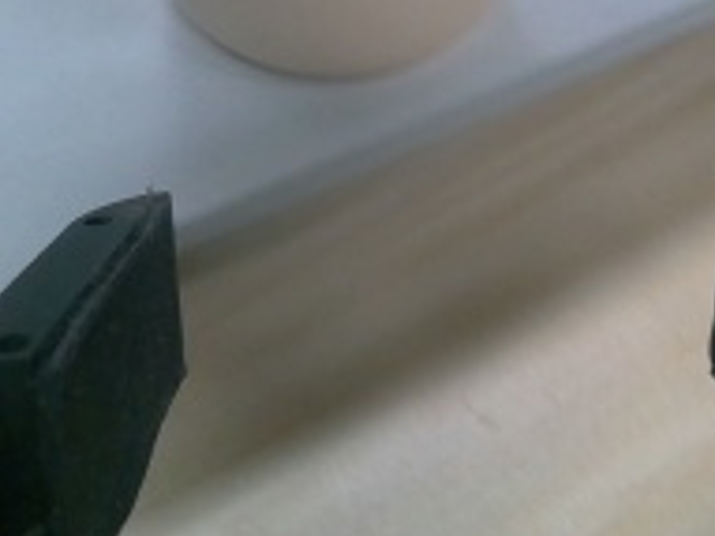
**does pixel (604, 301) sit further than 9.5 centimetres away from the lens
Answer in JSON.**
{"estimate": true}

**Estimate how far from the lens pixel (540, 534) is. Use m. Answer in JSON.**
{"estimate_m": 0.155}

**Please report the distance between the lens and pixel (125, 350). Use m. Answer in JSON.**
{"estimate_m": 0.083}

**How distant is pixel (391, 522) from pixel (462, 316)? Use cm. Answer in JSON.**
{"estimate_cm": 4.5}

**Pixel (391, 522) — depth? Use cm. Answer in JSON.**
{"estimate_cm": 15.4}

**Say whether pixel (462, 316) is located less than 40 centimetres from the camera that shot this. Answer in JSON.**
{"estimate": true}

